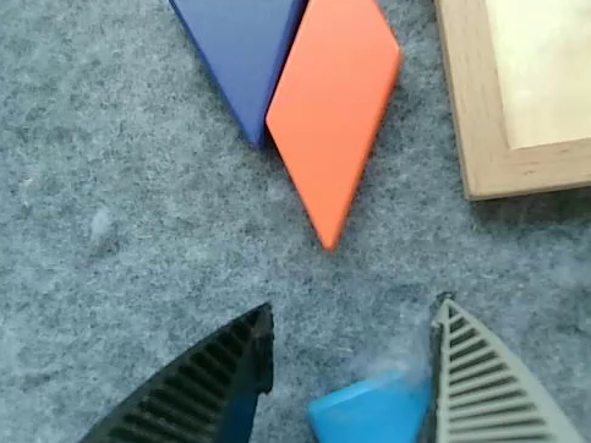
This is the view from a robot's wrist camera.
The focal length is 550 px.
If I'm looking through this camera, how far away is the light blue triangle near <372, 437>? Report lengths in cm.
11.9cm
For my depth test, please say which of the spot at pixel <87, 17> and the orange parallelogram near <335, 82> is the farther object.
the spot at pixel <87, 17>
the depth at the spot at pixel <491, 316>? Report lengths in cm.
12.4cm
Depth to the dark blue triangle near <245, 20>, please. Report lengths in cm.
13.0cm
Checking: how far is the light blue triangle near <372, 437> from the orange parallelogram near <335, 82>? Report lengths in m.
0.079m
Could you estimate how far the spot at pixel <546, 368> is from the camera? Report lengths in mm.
121mm
